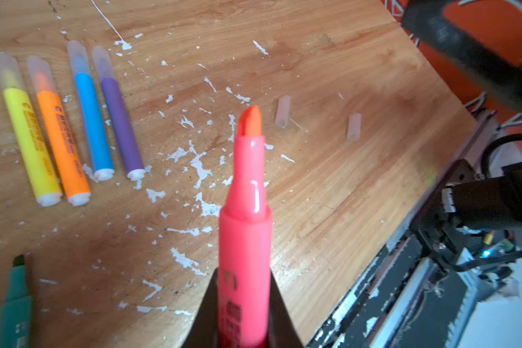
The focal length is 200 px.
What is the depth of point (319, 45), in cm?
33.5
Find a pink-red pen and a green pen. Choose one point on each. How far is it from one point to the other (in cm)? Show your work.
Pink-red pen: at (246, 213), depth ≈ 5.5 cm
Green pen: at (15, 304), depth ≈ 13.4 cm
Offset across the image ≈ 16.7 cm
Depth offset = 13.4 - 5.5 = 7.9 cm
Total distance = sqrt(offset across the image^2 + depth offset^2) = sqrt(16.7^2 + 7.9^2) = 18.5 cm
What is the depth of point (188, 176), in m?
0.205
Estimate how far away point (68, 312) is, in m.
0.149
